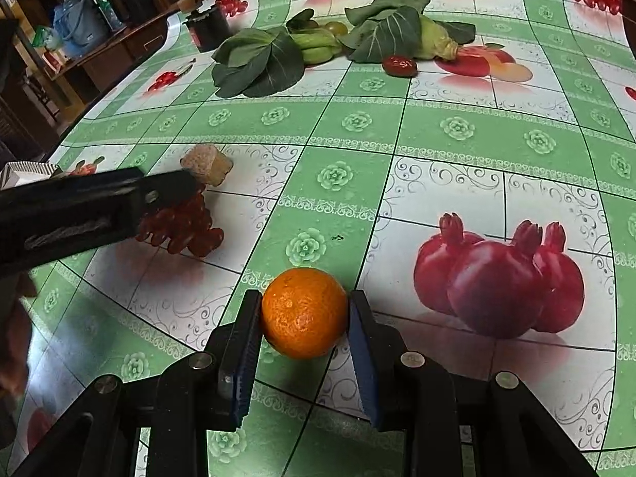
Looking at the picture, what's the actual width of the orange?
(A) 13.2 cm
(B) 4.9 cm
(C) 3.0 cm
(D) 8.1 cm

C

